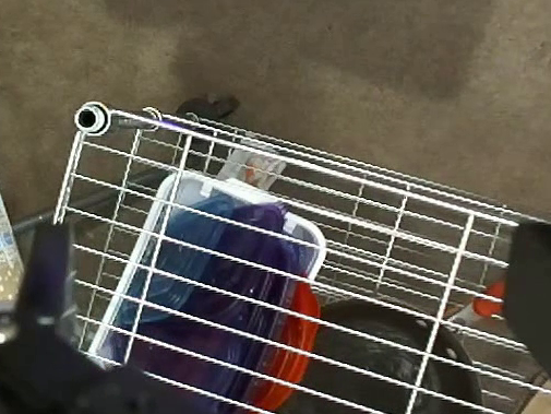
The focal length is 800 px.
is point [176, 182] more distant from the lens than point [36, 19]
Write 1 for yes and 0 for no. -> 0
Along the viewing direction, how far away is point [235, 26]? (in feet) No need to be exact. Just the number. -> 5
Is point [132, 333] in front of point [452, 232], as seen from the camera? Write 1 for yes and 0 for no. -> 1
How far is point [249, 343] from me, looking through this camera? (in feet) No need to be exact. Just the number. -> 3
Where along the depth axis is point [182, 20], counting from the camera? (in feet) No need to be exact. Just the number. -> 5
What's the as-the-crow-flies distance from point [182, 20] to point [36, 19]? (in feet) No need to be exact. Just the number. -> 1
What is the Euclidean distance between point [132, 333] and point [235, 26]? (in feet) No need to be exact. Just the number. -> 3
